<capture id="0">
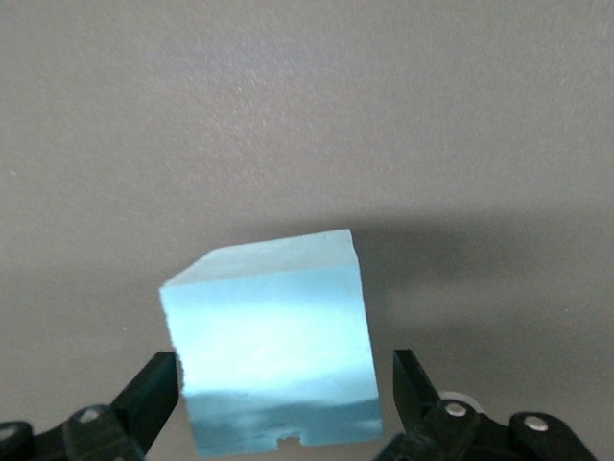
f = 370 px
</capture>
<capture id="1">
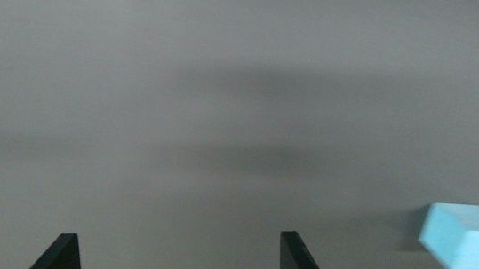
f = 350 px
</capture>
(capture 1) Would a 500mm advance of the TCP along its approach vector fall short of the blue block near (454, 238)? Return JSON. {"answer": false}
